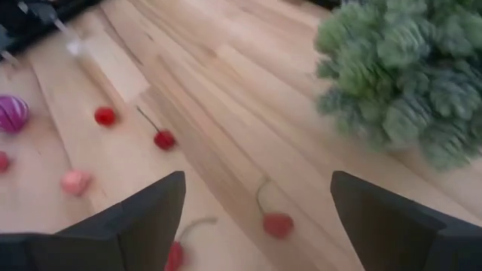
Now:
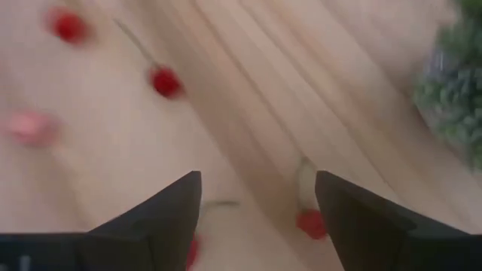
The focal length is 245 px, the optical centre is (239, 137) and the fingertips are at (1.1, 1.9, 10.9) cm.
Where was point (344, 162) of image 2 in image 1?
[299, 177]
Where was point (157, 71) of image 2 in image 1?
[158, 134]
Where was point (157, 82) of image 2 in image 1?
[158, 140]
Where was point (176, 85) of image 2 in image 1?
[173, 141]
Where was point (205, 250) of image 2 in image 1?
[189, 260]
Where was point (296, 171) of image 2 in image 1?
[259, 187]
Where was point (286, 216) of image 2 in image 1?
[253, 223]
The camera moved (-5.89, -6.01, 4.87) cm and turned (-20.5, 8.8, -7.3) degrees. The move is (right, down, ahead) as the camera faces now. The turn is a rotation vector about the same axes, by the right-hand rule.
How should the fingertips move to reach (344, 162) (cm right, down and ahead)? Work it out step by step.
In image 1: (299, 177)
Lens distortion: small
Without the rotation = (299, 177) rotated by (20.5, -8.8, 7.3) degrees = (260, 93)
Shift in x = 260 - 344 = -84 px
Pixels from centre = 260 - 239 = 21 px
Depth = (focal length * move right - pixels from centre * move ahead) / shift = (245 * (-5.89) - 21 * 4.87) / (-84) = (-1443.05 - 102.27) / (-84) = -1545.32 / (-84) = 18.4 cm
Right of the camera = (x - centre x) * depth / focal length = (344 - 239) * 18.4 / 245 = 7.9 cm
Down from the camera = (y - centre y) * depth / focal length = (162 - 137) * 18.4 / 245 = 1.9 cm
From the fingertips = (right, down, depth) - fingertips = (7.9, 1.9, 18.4) - (1.1, 1.9, 10.9) = (6.8, 0.0, 7.5) cm
Between the fingers? no
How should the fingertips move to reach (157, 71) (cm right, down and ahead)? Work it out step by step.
In image 1: (158, 134)
Lens distortion: small
Without the rotation = (158, 134) rotated by (20.5, -8.8, 7.3) degrees = (112, 23)
Shift in y = 23 - 71 = -48 px
Pixels from centre = 23 - 137 = -114 px
Depth = (focal length * move down - pixels from centre * move ahead) / shift = (245 * (-6.01) - (-114) * 4.87) / (-48) = (-1472.45 - (-555.18)) / (-48) = -917.27 / (-48) = 19.1 cm
Right of the camera = (x - centre x) * depth / focal length = (157 - 239) * 19.1 / 245 = -6.4 cm
Down from the camera = (y - centre y) * depth / focal length = (71 - 137) * 19.1 / 245 = -5.1 cm
From the fingertips = (right, down, depth) - fingertips = (-6.4, -5.1, 19.1) - (1.1, 1.9, 10.9) = (-7.5, -7.0, 8.2) cm
Between the fingers? no
